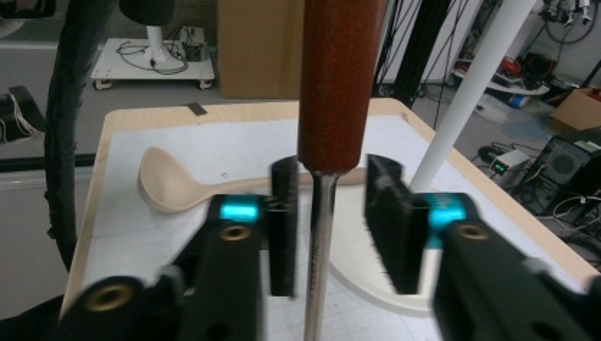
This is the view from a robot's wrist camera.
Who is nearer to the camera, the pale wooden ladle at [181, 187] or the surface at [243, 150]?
the pale wooden ladle at [181, 187]
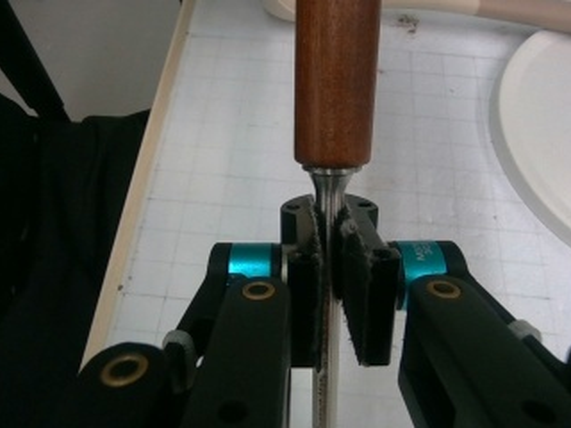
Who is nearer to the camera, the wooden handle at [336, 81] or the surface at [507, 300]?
the wooden handle at [336, 81]
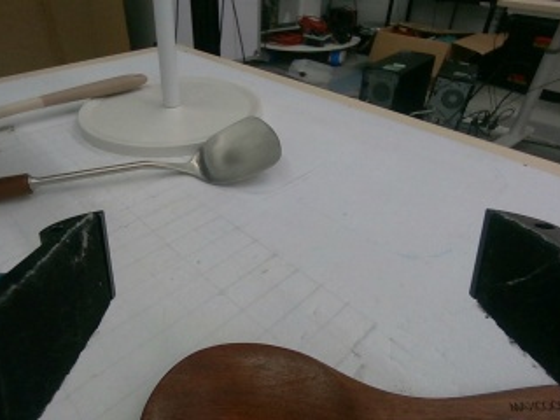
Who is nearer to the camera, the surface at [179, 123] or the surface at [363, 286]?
the surface at [363, 286]
